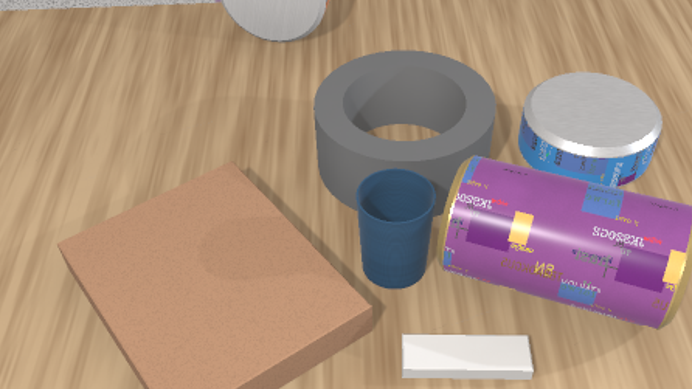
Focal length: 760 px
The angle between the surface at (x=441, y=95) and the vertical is 0°.
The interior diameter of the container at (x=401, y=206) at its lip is 0.040 m.
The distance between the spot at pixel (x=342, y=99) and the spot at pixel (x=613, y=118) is 0.169 m.
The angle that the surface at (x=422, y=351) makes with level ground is 0°.
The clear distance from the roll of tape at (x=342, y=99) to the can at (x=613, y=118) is 0.021 m.
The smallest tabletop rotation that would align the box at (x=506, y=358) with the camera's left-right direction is 2°.
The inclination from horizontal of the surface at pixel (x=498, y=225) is 46°.
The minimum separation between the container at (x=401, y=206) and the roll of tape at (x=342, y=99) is 0.015 m.
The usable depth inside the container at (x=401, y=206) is 0.053 m.
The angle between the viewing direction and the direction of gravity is 46°.
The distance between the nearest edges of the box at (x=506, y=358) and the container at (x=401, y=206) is 0.037 m.
